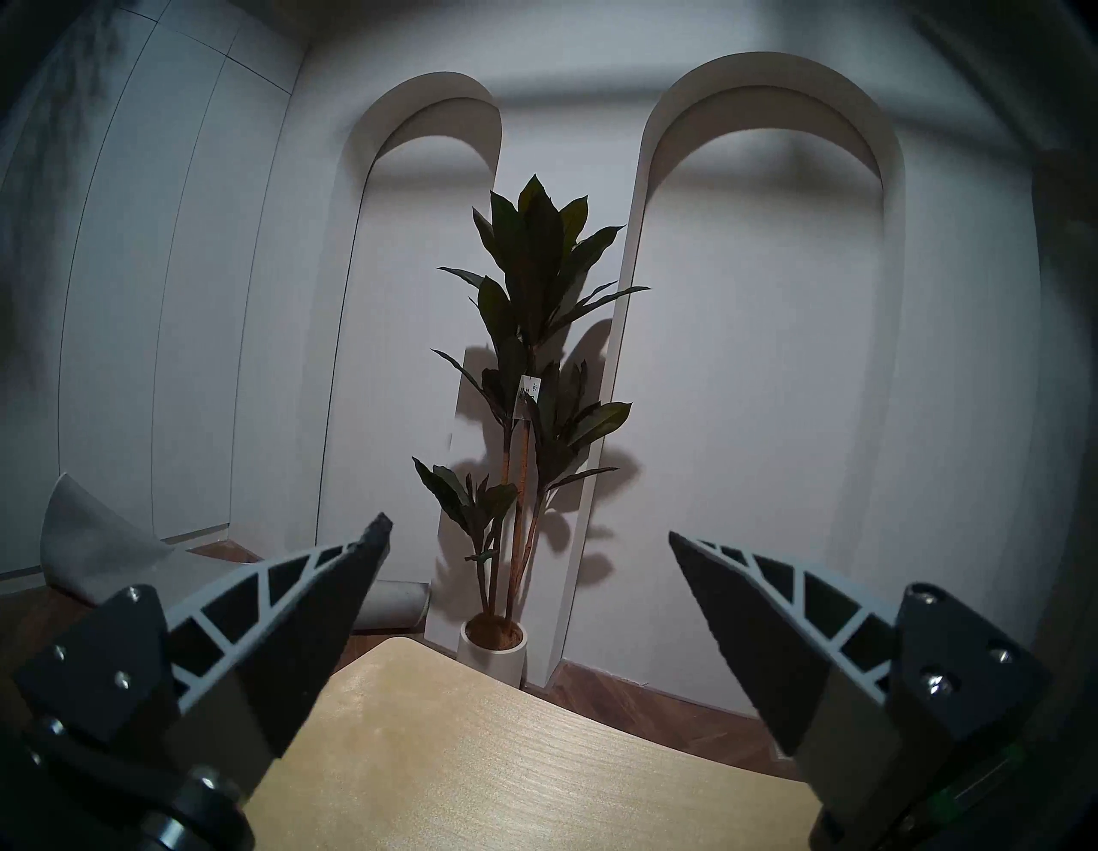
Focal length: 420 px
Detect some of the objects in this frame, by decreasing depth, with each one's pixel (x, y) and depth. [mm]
1. green potted plant: [547, 428]; 1237 mm
2. white plant pot: [507, 667]; 1201 mm

